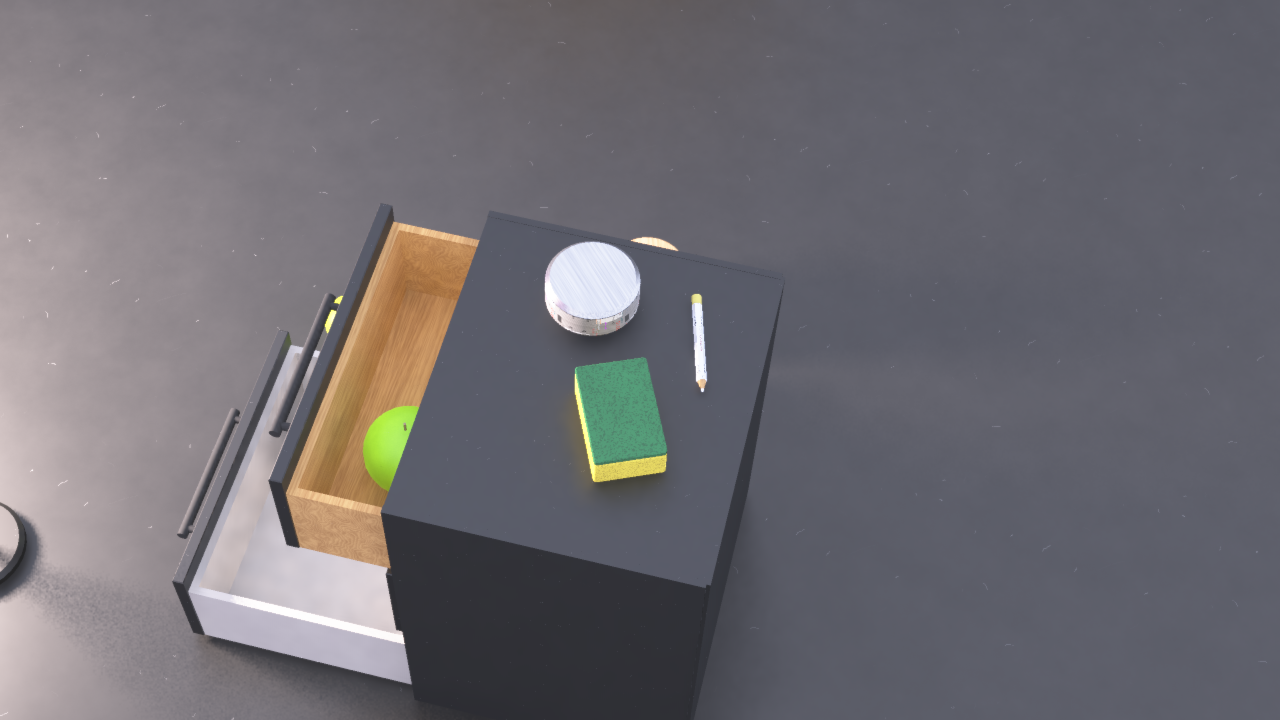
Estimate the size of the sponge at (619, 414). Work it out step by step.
Actual size ≈ 10.3 cm
Edge pixels: (609, 362), (632, 476)
Size in pixels = √((632 - 609)² + (476 - 362)²) = 116 px
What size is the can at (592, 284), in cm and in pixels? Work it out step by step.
Actual size ≈ 8.8 cm
Edge pixels: (592, 241), (592, 335)
Size in pixels = 335 - 241 = 94 px
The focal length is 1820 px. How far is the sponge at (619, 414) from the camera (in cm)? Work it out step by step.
Depth = focal length × actual size / size in pixels = 1820 × 10.3 / 116 = 161.6 cm
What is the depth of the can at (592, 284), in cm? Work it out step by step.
Depth = focal length × actual size / size in pixels = 1820 × 8.8 / 94 = 170.4 cm
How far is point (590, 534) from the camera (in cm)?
152.2
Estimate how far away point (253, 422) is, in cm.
189.9
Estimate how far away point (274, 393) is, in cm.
193.6
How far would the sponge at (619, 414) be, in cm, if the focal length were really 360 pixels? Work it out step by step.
Depth = focal length × actual size / size in pixels = 360 × 10.3 / 116 = 32.0 cm
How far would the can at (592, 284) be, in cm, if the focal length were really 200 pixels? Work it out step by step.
Depth = focal length × actual size / size in pixels = 200 × 8.8 / 94 = 18.7 cm
